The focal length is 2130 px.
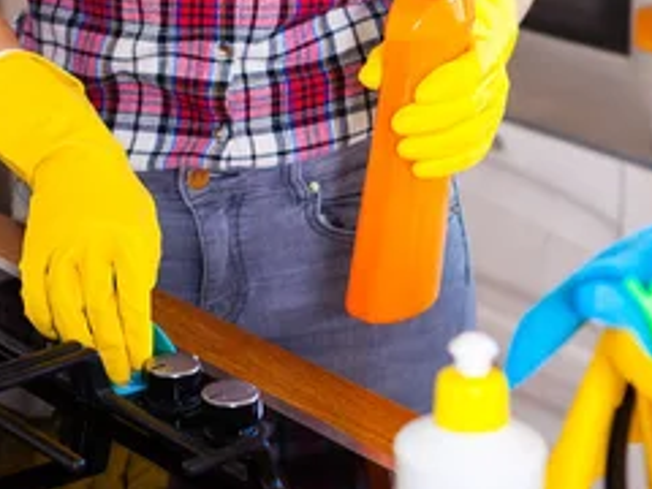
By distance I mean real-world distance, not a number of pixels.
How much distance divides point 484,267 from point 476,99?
128 cm

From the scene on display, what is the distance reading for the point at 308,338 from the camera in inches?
66.4

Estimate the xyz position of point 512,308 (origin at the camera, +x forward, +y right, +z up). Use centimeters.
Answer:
(268, 23, -8)

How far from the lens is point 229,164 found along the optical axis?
63.9 inches

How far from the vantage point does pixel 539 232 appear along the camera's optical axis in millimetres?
2595

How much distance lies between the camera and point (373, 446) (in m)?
1.28

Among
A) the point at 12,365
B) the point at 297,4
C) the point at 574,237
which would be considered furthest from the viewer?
the point at 574,237

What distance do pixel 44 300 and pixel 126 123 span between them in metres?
0.29

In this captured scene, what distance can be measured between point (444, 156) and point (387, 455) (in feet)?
0.78

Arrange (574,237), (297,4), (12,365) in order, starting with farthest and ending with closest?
(574,237)
(297,4)
(12,365)

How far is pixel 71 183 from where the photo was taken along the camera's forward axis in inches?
55.5

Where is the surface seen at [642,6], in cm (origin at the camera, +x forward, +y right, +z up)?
(244, 36, 27)

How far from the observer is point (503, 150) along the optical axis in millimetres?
2601

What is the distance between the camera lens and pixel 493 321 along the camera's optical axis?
2727 millimetres

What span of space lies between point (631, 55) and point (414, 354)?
34.3 inches

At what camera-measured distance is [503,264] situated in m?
2.66

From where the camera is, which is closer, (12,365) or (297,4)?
(12,365)

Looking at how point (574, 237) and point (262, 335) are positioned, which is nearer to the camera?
point (262, 335)

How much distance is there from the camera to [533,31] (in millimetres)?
2561

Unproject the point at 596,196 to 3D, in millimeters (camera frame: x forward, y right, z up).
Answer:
(2516, 315, 55)

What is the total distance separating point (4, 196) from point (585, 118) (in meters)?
1.14

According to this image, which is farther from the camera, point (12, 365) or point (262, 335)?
point (262, 335)

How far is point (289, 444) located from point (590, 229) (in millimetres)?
1341
